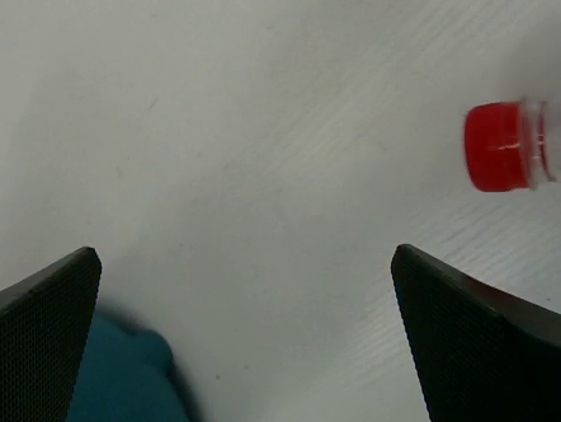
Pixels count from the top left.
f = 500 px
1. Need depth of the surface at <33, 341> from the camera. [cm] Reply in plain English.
The surface at <33, 341> appears at a camera distance of 10.4cm.
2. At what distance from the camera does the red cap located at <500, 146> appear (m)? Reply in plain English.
The estimated depth of the red cap located at <500, 146> from the camera is 0.170m.
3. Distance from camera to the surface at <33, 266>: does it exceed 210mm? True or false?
True
